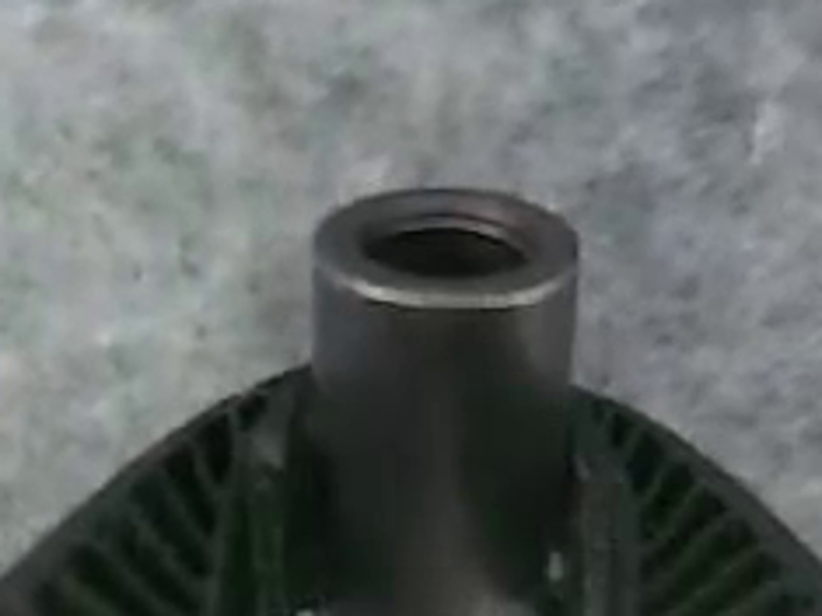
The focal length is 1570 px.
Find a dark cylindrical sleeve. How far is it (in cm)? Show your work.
Pixel: (442, 365)
Edge pixels: (321, 449), (572, 457)
Span in pixels = √((572 − 321)² + (457 − 449)²) = 251 px
True span ≈ 1.8 cm
Distance = focal length × true span ÷ span in pixels = 1570 × 1.8 ÷ 251 = 11.3 cm
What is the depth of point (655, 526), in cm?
11.1
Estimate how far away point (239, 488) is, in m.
0.110
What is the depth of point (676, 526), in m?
0.109
